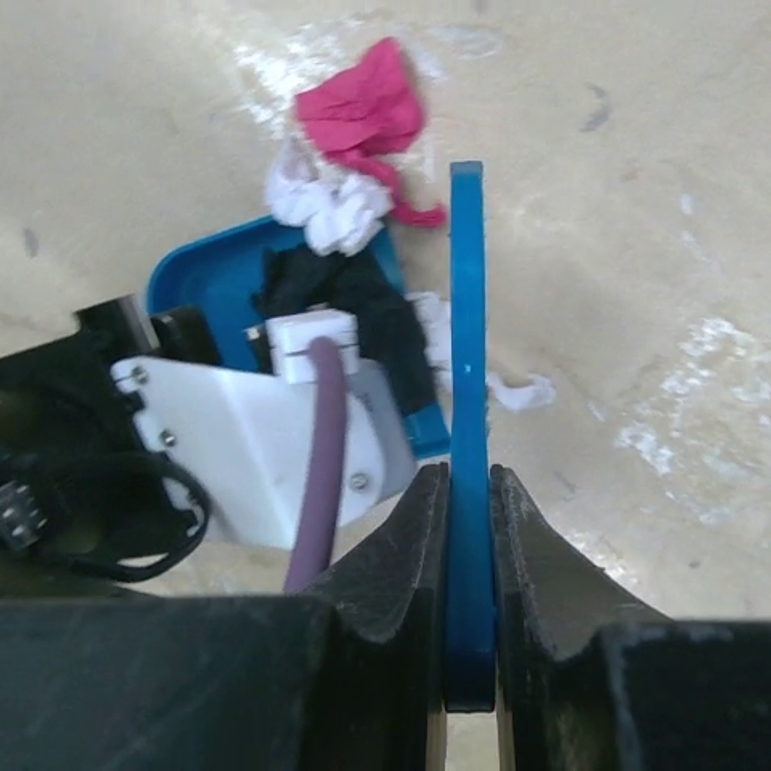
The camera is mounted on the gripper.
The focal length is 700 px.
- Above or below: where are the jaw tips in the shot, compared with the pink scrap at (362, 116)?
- below
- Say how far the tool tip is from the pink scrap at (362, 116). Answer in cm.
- approximately 21.5 centimeters
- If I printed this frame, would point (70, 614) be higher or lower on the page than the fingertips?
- lower
